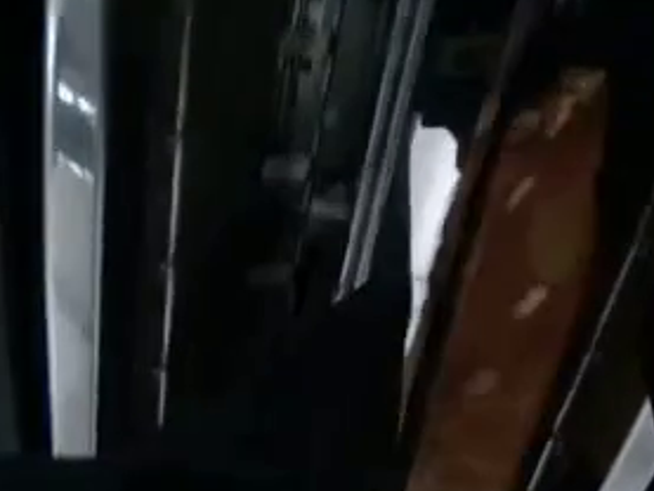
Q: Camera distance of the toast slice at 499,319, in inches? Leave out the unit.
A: 4.0
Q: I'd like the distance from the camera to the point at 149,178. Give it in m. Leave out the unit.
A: 0.099
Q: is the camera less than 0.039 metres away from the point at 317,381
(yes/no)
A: No.
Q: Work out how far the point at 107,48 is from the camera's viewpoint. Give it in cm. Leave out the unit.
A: 9.0
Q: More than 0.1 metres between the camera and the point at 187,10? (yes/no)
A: No.
